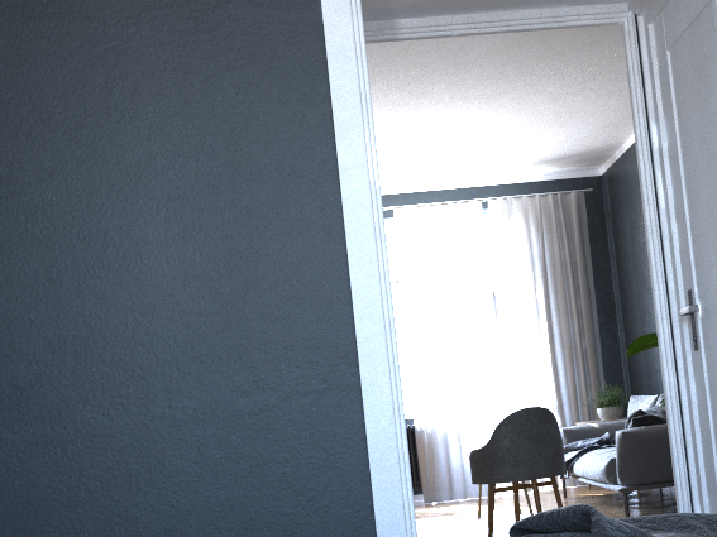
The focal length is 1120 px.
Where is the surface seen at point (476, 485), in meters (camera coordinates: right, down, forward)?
(1.08, 2.00, 10.19)

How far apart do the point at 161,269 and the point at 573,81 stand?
5.32 m

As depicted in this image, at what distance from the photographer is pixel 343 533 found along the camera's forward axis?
2.88m

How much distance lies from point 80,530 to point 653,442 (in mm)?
4957

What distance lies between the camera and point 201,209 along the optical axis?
9.81 feet

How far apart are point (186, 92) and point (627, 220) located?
295 inches

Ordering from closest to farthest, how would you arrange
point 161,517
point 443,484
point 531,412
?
point 161,517
point 531,412
point 443,484

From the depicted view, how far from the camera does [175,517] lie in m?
2.88

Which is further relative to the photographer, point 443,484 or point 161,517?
point 443,484

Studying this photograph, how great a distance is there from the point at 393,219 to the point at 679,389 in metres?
7.12

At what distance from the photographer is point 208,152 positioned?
301 cm

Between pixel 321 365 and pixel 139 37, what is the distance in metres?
0.98

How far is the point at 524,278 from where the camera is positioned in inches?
412

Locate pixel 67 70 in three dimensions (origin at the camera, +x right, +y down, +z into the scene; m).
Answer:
(-0.75, -0.51, 3.04)

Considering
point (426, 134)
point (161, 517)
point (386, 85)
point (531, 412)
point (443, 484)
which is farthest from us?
point (443, 484)

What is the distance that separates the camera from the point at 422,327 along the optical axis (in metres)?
10.5

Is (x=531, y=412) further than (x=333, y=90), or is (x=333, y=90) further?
(x=531, y=412)

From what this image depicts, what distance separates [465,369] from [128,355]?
7655 millimetres

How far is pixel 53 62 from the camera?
9.98ft

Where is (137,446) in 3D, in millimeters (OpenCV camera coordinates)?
(-564, 458, 2909)

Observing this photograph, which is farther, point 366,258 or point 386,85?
point 386,85

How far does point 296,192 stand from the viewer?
3.00 meters

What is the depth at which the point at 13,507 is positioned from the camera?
2890 millimetres
